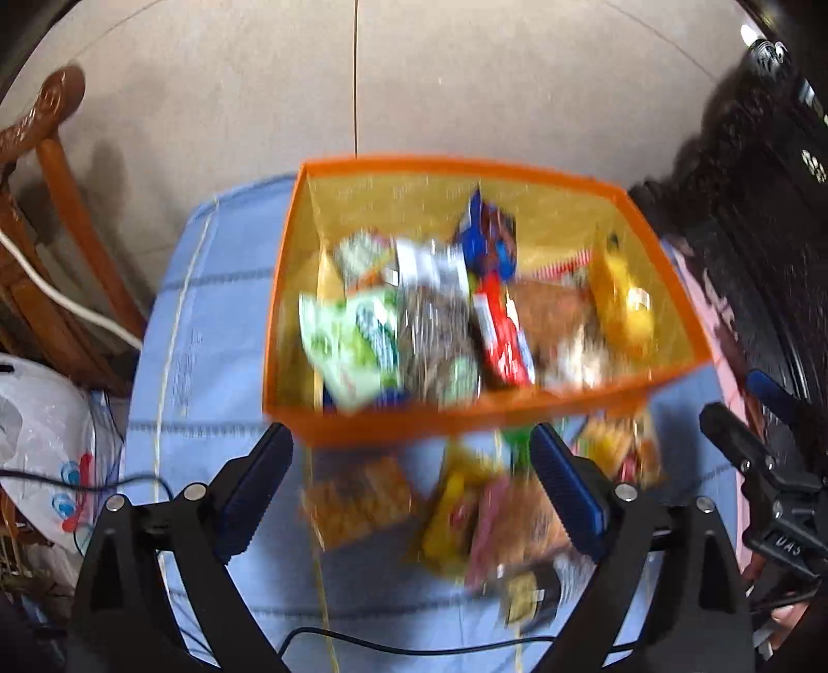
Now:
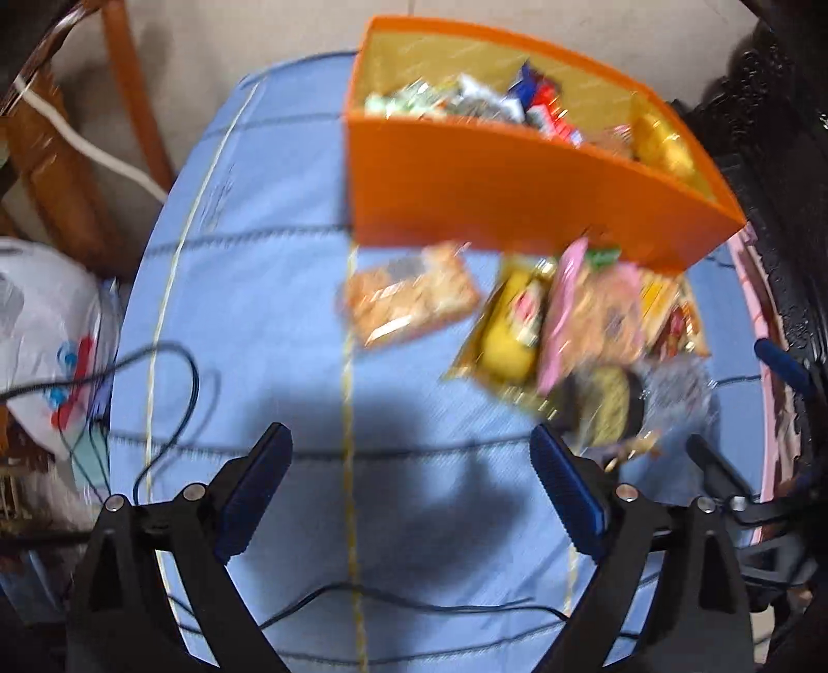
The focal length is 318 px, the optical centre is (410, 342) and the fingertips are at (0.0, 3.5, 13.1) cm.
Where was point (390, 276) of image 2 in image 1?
[340, 497]
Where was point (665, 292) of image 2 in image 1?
[619, 443]
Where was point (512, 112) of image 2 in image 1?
[456, 284]
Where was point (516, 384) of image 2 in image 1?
[456, 566]
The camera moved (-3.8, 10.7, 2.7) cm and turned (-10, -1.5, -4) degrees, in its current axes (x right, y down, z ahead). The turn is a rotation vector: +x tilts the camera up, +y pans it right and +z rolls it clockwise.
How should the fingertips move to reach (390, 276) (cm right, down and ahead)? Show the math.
In image 1: (340, 497)
Lens distortion: too large to triangulate
Depth: about 19.0 cm
Right of the camera = (x - centre x) * depth / focal length = (390 - 410) * 19.0 / 318 = -1.2 cm
Down from the camera = (y - centre y) * depth / focal length = (276 - 342) * 19.0 / 318 = -3.9 cm
Offset = (right, down, depth) - fingertips = (-1.2, -3.9, 19.0) - (0.0, 3.5, 13.1) = (-1.2, -7.4, 5.9) cm
Between the fingers? no
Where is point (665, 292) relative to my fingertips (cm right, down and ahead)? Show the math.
In image 1: (619, 443)
Lens distortion: too large to triangulate
Depth: about 20.4 cm
Right of the camera: about 21.8 cm
Down from the camera: about -4.2 cm
Offset = (right, down, depth) - fingertips = (21.8, -4.2, 20.4) - (0.0, 3.5, 13.1) = (21.8, -7.7, 7.3) cm
Between the fingers? no
